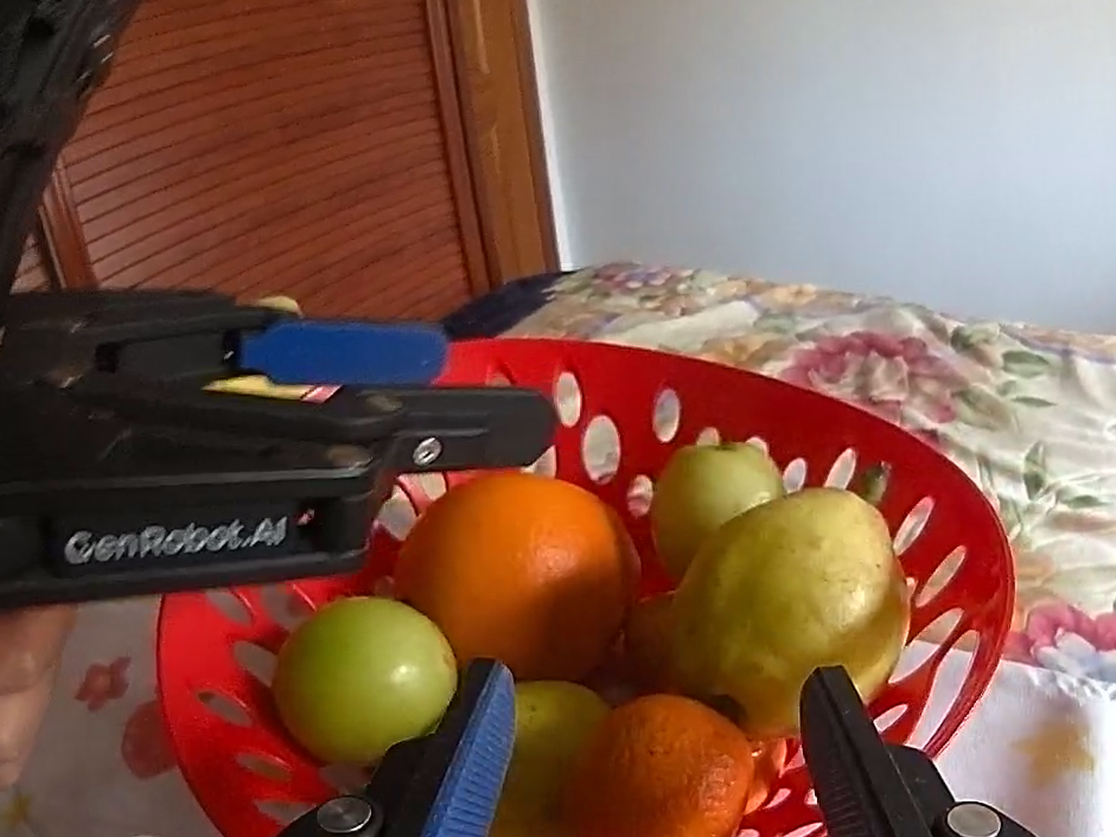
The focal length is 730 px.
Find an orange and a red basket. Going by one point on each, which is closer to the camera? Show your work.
Orange: pixel (527, 572), depth ≈ 21.8 cm
Red basket: pixel (625, 406), depth ≈ 29.3 cm
Compare the depths: 21.8 < 29.3
Closer: orange
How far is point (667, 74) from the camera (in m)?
1.828
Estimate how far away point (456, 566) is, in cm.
21.6
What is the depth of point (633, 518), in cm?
29.5
